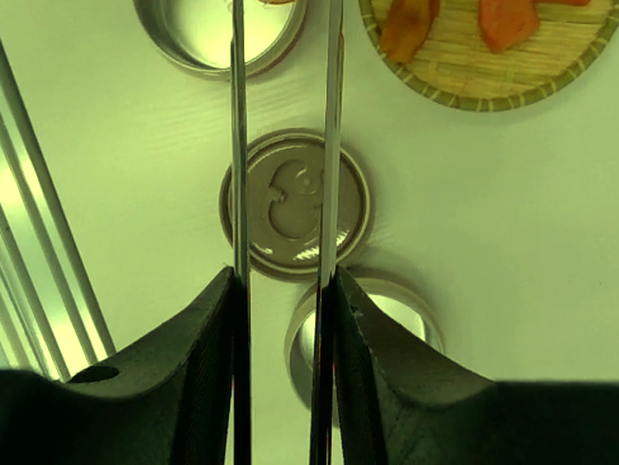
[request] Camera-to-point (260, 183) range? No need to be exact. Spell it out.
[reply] Thirty-eight centimetres
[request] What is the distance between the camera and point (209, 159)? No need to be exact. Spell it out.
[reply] Thirty-eight centimetres
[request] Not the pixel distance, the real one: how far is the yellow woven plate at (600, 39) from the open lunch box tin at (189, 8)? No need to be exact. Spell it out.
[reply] Twenty-nine centimetres
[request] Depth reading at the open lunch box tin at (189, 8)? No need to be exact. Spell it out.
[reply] Thirty-five centimetres
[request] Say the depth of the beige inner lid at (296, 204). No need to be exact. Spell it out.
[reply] Thirty-eight centimetres
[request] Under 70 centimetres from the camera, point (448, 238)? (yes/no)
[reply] Yes
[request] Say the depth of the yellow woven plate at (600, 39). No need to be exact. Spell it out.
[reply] Thirty-three centimetres
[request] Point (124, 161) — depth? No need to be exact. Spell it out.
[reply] Thirty-nine centimetres
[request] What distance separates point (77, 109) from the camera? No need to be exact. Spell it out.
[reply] Thirty-eight centimetres
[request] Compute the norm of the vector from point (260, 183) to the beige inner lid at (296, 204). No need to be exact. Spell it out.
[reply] Three centimetres
